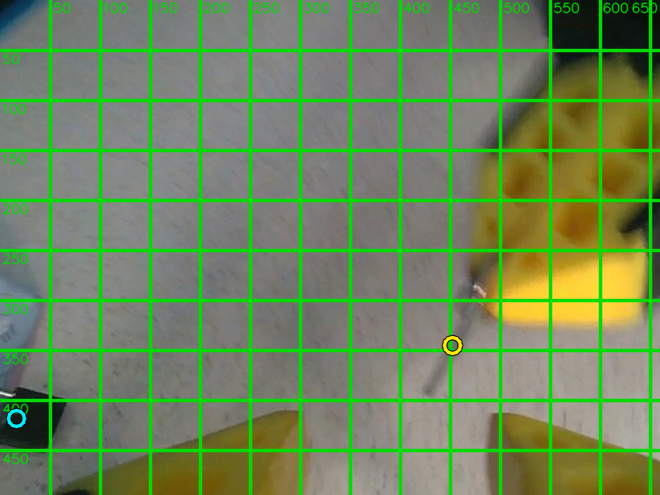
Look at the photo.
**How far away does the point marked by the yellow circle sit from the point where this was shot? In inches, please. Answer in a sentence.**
It's roughly 13 inches from the lens.

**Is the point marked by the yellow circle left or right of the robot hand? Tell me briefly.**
Right, that's it.

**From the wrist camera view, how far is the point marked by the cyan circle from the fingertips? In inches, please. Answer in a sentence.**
The point marked by the cyan circle is 12 inches away.

